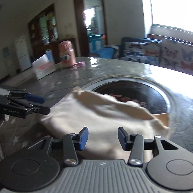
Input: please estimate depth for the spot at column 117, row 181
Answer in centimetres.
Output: 3.9 cm
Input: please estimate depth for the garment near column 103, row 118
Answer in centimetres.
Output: 22.5 cm
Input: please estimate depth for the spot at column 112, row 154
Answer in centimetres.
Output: 13.3 cm
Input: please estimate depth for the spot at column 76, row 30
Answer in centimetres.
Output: 241.4 cm
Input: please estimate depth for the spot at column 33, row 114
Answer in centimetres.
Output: 29.0 cm
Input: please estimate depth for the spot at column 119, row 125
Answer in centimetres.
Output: 19.6 cm
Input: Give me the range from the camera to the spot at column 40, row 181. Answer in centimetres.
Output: 3.6 cm
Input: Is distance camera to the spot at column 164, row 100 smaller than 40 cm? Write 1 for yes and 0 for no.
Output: 1
